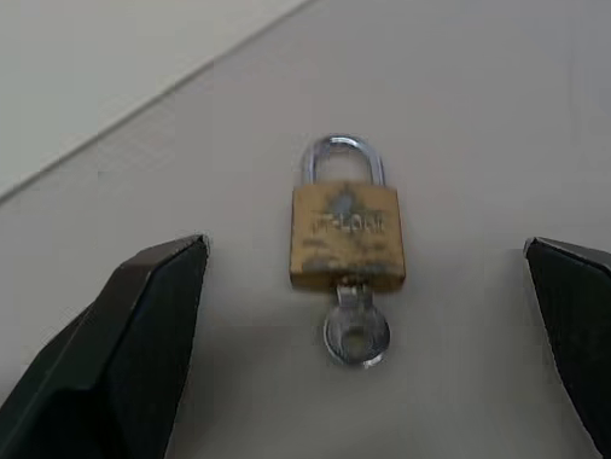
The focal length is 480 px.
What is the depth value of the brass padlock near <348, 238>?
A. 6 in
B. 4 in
B
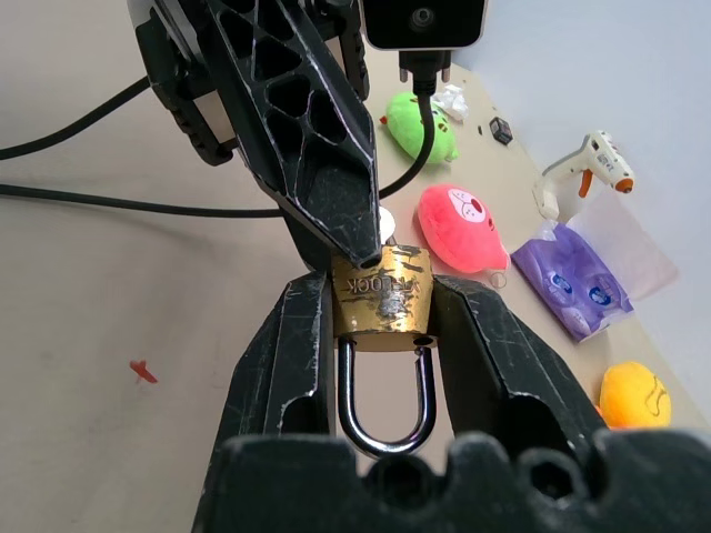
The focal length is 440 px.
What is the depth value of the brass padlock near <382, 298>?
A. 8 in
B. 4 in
B
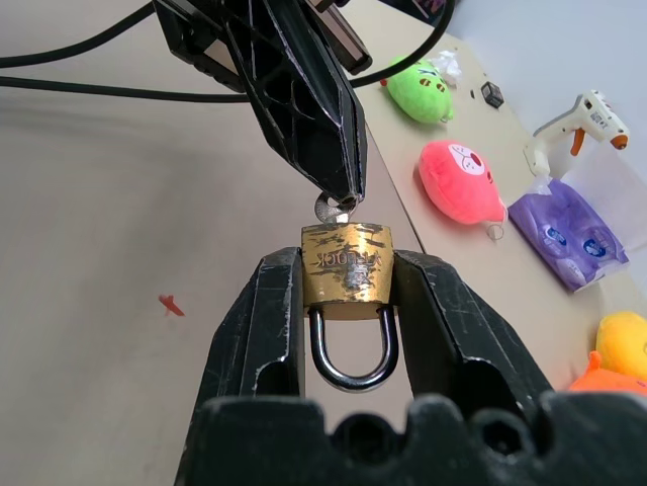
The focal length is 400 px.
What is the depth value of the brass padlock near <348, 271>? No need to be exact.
4 in
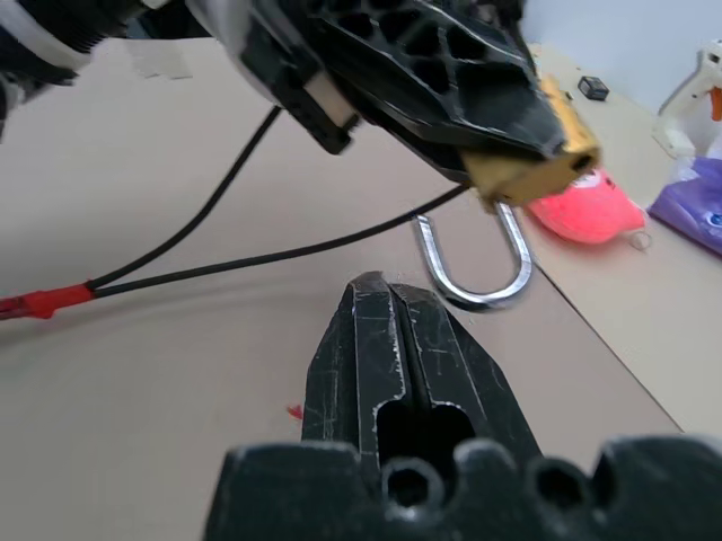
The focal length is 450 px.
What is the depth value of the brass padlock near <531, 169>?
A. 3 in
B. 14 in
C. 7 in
A
